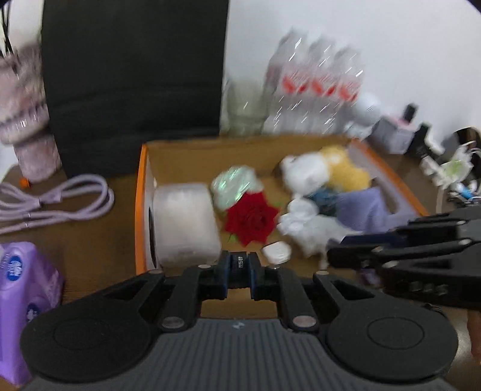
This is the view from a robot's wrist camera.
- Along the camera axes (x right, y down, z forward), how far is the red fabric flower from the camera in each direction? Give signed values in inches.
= (0.5, 0.7, 9.2)
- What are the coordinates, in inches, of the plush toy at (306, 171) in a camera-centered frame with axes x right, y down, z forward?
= (3.5, -1.6, 11.3)
